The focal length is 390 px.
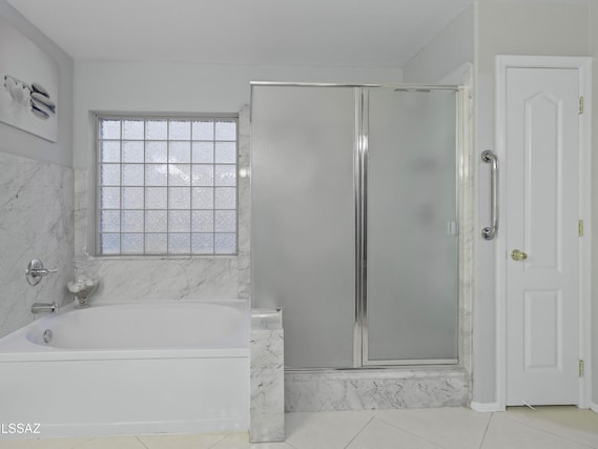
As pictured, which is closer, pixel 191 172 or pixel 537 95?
pixel 537 95

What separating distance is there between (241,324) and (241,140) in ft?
4.86

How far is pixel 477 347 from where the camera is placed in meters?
2.28

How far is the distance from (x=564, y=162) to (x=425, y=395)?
1576mm

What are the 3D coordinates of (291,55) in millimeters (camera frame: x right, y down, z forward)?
(-59, -1302, 2988)

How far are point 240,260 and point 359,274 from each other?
119 cm

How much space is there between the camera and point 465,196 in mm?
2341

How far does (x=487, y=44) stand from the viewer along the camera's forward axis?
2268 mm

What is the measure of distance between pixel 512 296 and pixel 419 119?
3.78 feet

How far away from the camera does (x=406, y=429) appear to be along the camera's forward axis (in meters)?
2.06

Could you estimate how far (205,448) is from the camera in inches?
72.9

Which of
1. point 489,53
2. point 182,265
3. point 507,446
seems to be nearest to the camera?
point 507,446

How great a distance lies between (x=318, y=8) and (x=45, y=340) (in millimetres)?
2593

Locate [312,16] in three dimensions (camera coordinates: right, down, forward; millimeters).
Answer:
(82, -1280, 2393)

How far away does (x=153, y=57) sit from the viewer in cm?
298

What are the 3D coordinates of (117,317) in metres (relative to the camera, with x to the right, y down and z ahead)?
(-1.34, 0.68, 2.80)

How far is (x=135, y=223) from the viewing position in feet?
10.6

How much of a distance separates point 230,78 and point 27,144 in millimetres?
1530

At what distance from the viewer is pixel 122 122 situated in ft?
10.5

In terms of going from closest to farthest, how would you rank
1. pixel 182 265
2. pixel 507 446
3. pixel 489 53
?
1. pixel 507 446
2. pixel 489 53
3. pixel 182 265

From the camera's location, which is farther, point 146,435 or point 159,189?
point 159,189

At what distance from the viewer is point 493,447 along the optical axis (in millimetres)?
1912

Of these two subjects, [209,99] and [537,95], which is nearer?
[537,95]
